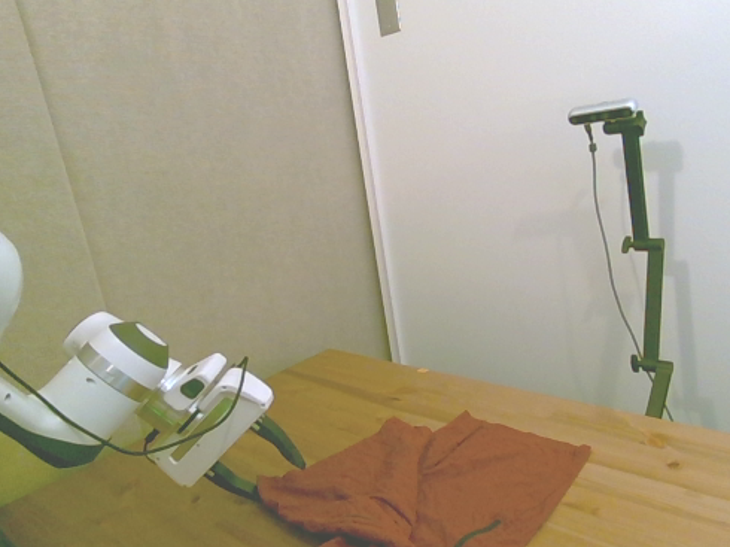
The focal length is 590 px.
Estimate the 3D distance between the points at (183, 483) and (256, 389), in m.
0.191
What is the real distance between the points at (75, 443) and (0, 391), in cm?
10.9
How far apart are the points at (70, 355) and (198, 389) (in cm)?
16.8
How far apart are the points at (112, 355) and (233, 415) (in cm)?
18.5
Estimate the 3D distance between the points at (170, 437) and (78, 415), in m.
0.174
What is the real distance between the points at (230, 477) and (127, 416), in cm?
19.8
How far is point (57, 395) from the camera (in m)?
0.661
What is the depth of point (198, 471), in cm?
83.3
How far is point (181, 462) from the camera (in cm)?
82.9
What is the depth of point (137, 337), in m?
0.696
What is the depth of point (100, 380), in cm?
66.9
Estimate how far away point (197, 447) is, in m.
0.819
